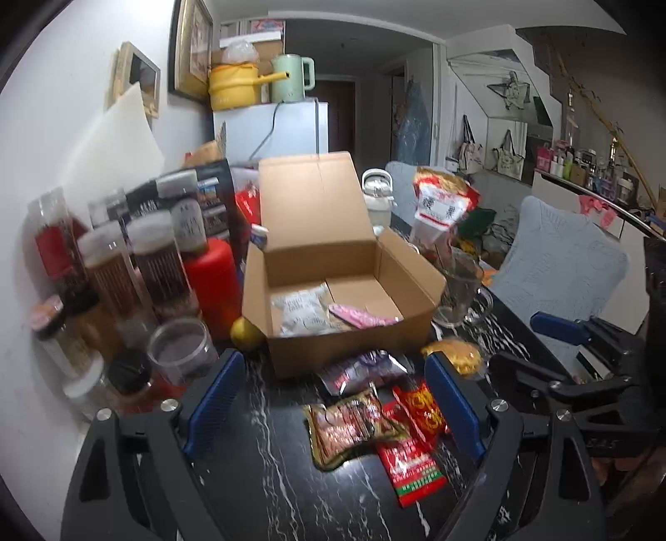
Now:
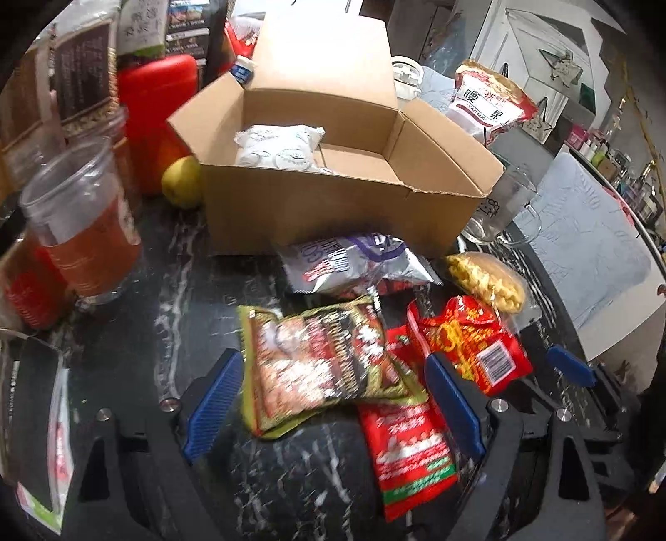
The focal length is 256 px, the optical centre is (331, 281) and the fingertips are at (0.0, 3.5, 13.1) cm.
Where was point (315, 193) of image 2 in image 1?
[331, 340]
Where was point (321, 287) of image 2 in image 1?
[344, 390]
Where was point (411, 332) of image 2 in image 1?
[396, 403]
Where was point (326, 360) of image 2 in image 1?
[352, 424]
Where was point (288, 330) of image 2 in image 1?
[330, 412]
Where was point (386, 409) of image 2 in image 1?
[390, 444]
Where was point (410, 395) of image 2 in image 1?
[400, 434]
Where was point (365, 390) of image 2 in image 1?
[374, 435]
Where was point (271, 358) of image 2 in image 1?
[324, 428]
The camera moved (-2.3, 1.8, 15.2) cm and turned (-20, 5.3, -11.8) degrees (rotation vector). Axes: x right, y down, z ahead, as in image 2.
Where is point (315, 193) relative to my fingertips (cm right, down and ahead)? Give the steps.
Same point in image 1: (331, 340)
Lens distortion: too large to triangulate
Depth ~ 16.2 cm
Right of the camera ~ -1.1 cm
Down from the camera ~ -5.8 cm
Offset = (right, down, depth) - fingertips = (-1.1, -5.8, 16.2) - (0.0, 3.5, 13.1) = (-1.1, -9.3, 3.1) cm
Would closing now pinch that exact spot? no
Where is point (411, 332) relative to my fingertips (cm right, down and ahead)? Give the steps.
Same point in image 1: (396, 403)
Lens distortion: significant, but it mostly cancels in the depth
Corrected for the turn = (396, 403) rotated by (20, -5.3, 11.8) degrees = (352, 312)
Shift in x = 352 - 411 = -59 px
Pixels from centre = 352 - 331 = 21 px
Depth = (focal length * move right - pixels from centre * move ahead) / shift = (256 * (-2.3) - 21 * 15.2) / (-59) = (-588.8 - 319.2) / (-59) = -908 / (-59) = 15.4 cm
Right of the camera ~ 5.0 cm
Down from the camera ~ 3.2 cm
Offset = (right, down, depth) - fingertips = (5.0, 3.2, 15.4) - (0.0, 3.5, 13.1) = (5.0, -0.3, 2.3) cm
Would closing now pinch that exact spot? no
